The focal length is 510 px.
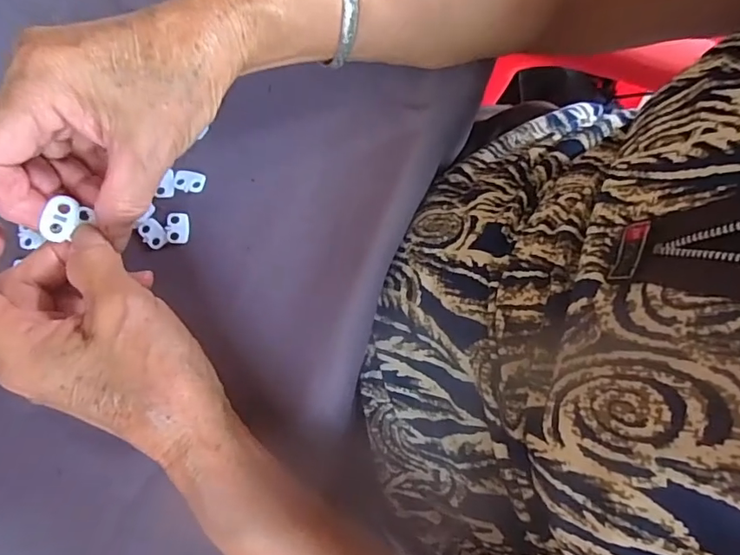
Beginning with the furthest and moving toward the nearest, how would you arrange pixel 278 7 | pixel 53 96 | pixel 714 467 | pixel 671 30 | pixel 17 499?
pixel 671 30 > pixel 17 499 > pixel 278 7 > pixel 53 96 > pixel 714 467

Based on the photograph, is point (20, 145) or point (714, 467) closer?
point (714, 467)

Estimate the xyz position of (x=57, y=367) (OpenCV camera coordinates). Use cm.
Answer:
(-12.3, 3.5, 19.1)

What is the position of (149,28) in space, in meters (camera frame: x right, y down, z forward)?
(-0.093, -0.105, 0.208)

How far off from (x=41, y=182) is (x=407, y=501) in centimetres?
26.1

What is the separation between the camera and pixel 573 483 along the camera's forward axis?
191mm

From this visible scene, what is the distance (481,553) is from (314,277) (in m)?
0.18

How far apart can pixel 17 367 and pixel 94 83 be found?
0.385ft

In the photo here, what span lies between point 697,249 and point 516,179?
0.438 ft

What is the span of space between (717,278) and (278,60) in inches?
8.29

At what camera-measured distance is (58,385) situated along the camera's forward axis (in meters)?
0.19

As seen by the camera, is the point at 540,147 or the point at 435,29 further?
the point at 540,147

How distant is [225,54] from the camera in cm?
22.4

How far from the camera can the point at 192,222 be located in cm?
29.7

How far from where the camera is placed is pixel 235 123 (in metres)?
0.30

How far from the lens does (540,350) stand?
0.746 feet

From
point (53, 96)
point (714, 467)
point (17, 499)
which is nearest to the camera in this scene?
point (714, 467)

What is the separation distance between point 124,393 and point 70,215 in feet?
0.32

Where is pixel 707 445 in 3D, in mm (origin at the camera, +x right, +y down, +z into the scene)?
(97, 48, 152)

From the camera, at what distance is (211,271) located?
0.969ft

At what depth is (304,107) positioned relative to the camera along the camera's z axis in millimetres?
307

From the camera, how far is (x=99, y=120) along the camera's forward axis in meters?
0.21

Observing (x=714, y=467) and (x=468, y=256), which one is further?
(x=468, y=256)
